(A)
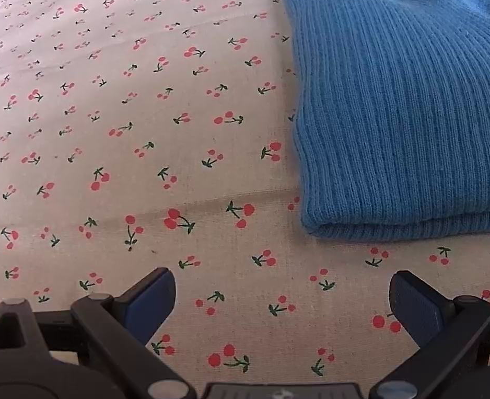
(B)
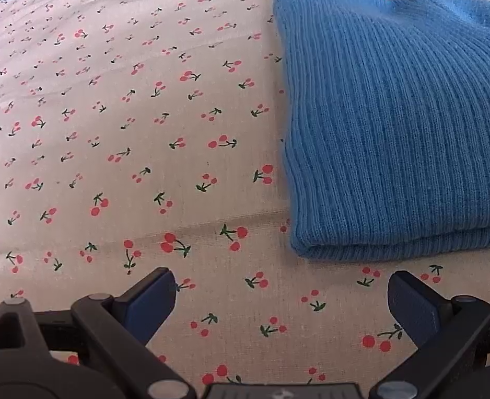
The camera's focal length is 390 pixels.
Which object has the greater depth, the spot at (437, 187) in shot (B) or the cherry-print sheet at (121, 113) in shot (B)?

The cherry-print sheet at (121, 113) in shot (B) is further away.

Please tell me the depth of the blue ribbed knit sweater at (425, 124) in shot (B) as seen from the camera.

I'd say 17.4 cm.

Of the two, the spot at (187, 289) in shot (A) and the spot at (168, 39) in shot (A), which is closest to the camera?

The spot at (187, 289) in shot (A) is nearer the lens.

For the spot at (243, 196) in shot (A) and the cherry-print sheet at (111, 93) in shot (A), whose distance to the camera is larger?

The cherry-print sheet at (111, 93) in shot (A) sits farther back.

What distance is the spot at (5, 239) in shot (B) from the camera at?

About 25.5 cm.

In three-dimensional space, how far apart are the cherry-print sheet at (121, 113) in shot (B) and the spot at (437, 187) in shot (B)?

My estimate is 25.1 cm.

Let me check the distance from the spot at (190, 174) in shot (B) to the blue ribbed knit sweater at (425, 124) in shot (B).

About 14.5 cm.

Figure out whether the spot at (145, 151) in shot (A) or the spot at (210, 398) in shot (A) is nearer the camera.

That would be the spot at (210, 398) in shot (A).

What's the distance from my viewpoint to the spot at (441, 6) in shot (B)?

I'd say 24.2 cm.

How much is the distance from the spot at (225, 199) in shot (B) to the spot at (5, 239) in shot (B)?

Around 17.4 cm.

